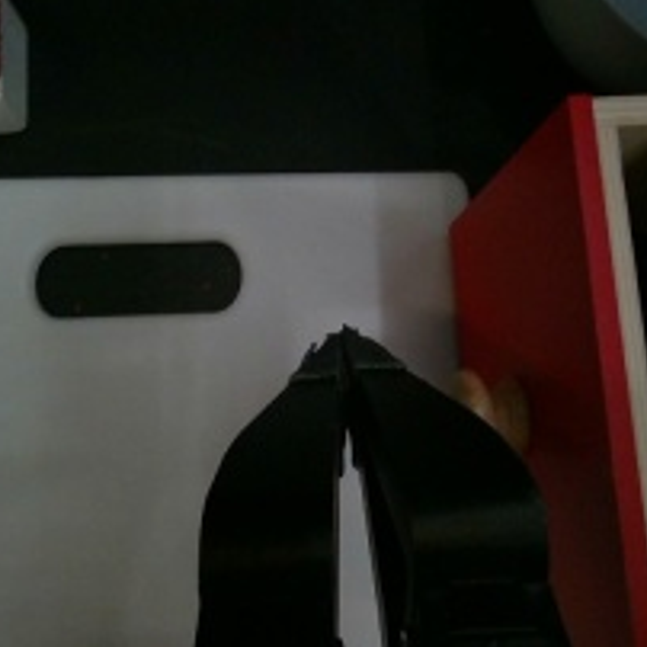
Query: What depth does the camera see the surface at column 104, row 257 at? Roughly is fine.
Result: 20 centimetres from the camera.
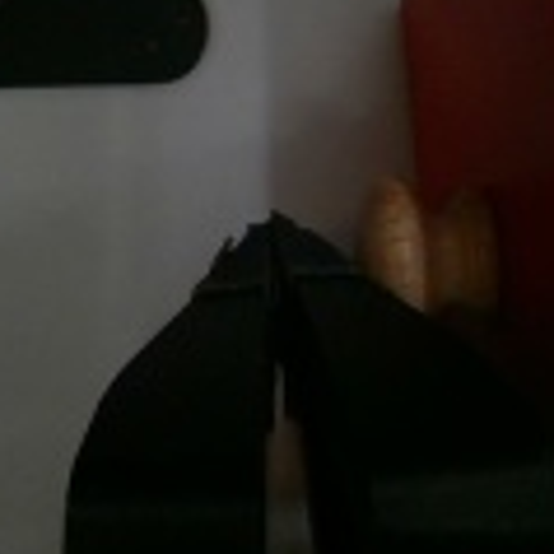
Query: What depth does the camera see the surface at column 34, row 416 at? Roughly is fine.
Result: 17 centimetres from the camera.
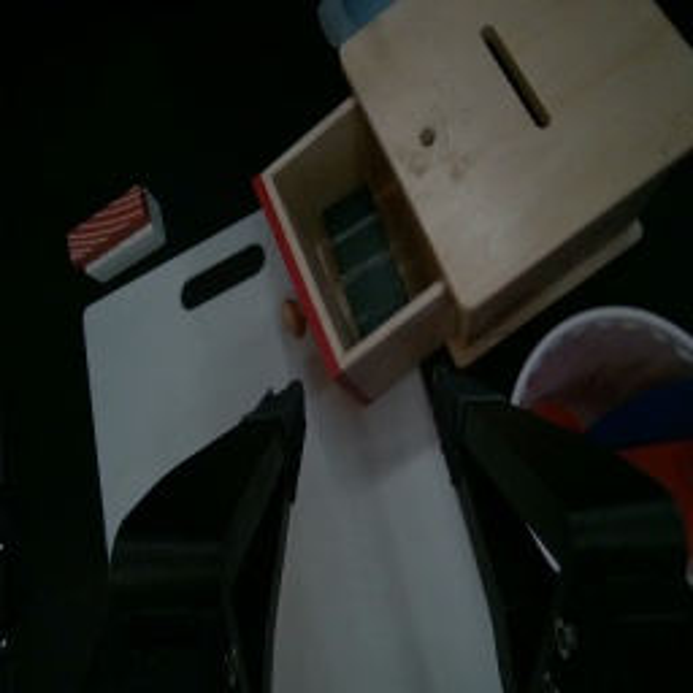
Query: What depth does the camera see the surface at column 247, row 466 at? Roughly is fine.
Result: 9 centimetres from the camera.
